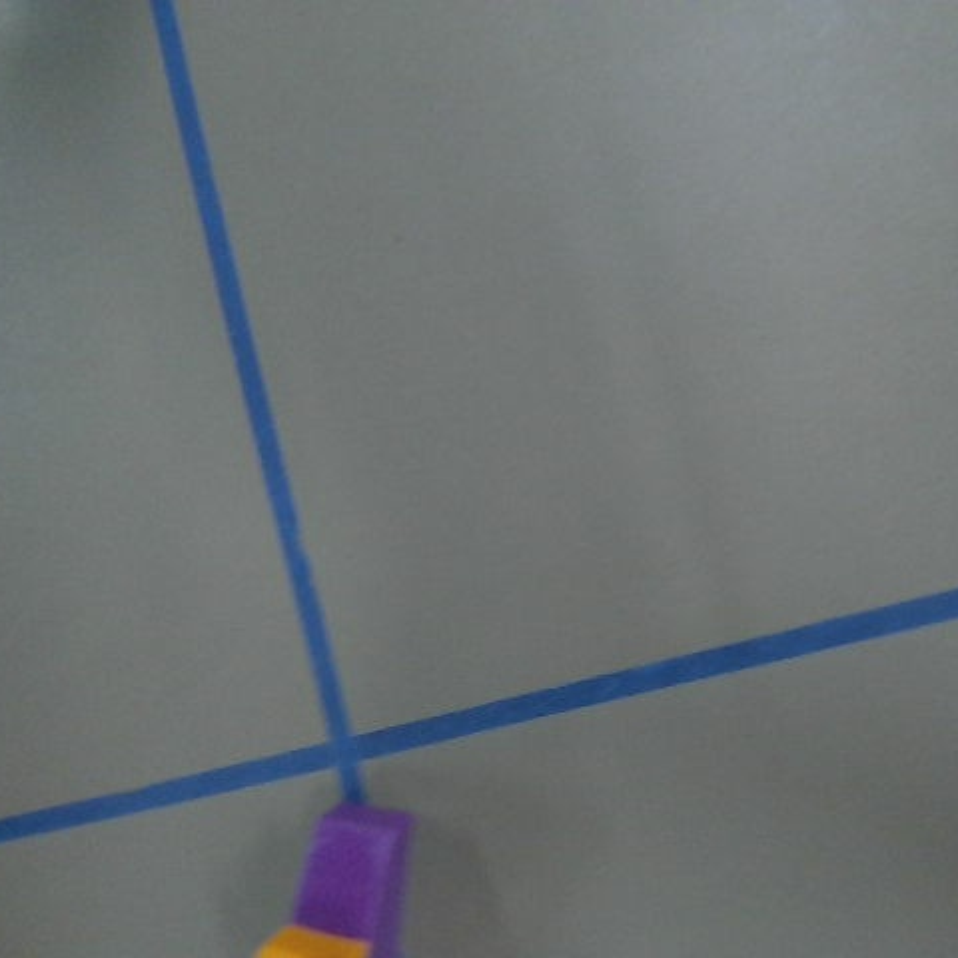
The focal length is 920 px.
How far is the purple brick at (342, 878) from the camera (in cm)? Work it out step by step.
Real size ≈ 3.7 cm
Endpoints: (303, 874), (404, 885)
Apparent size = √((404 − 303)² + (885 − 874)²) = 102 px
Depth = focal length × real size / apparent size = 920 × 3.7 / 102 = 33.4 cm
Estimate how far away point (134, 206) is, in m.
0.388
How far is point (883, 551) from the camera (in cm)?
32.3
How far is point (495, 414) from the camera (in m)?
0.353
